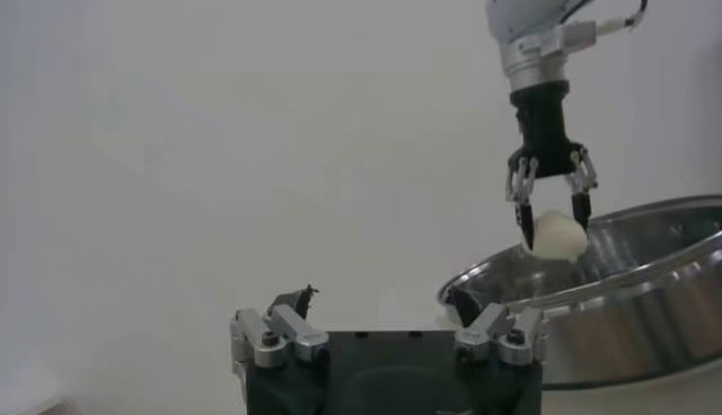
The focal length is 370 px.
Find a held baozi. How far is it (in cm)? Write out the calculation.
Location: (557, 236)
Edges: (557, 260), (562, 213)
Size in the image = √((562 − 557)² + (260 − 213)²) = 47 px
Real size ≈ 5.5 cm
Distance = focal length × real size / size in the image = 370 × 5.5 / 47 = 43.3 cm
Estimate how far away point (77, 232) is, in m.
0.630
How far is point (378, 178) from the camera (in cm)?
68.6
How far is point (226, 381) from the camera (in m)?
0.653
